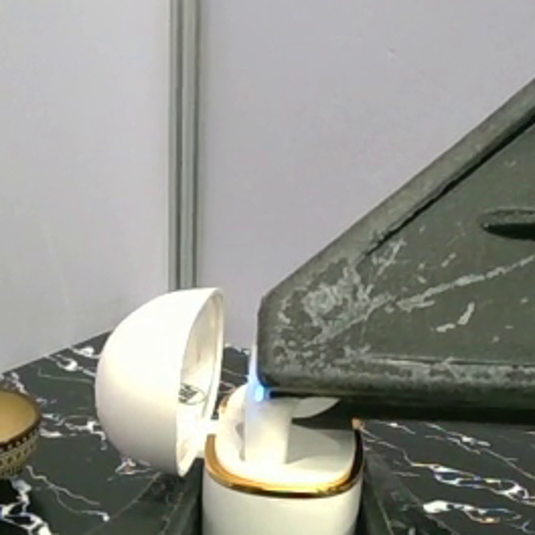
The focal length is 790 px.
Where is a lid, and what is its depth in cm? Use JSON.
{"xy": [161, 359], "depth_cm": 11.5}
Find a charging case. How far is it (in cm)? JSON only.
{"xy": [278, 501], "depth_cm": 10.3}
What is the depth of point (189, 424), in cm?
12.3
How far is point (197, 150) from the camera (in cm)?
96.1
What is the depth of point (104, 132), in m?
0.865
